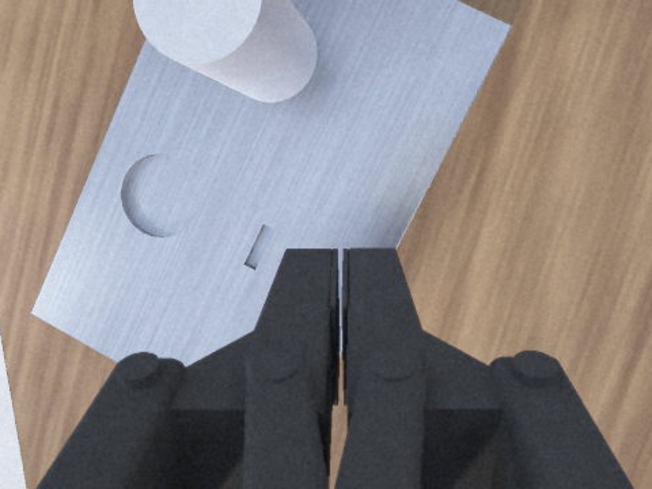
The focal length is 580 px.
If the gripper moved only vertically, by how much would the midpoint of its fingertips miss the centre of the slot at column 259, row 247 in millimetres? 40
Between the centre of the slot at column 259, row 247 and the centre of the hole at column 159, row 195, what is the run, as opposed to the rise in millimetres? 37
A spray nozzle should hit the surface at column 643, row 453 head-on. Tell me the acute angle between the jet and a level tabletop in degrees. 90
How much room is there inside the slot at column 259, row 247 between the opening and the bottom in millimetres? 4
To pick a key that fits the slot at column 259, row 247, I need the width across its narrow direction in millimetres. 4
